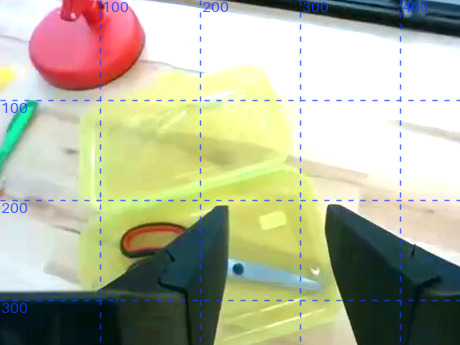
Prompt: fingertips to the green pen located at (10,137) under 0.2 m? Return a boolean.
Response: False

